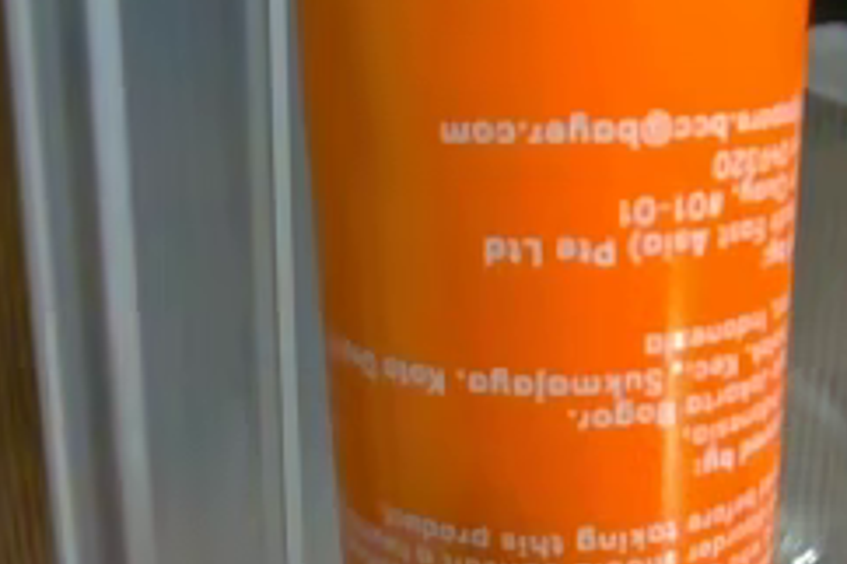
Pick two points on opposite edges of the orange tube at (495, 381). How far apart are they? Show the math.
Real size ≈ 2.6 cm
Endpoints: (334, 381), (782, 381)
Apparent size = 782 - 334 = 448 px
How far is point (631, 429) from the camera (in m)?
0.06
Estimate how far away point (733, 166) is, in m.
0.06
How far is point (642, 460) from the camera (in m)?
0.06
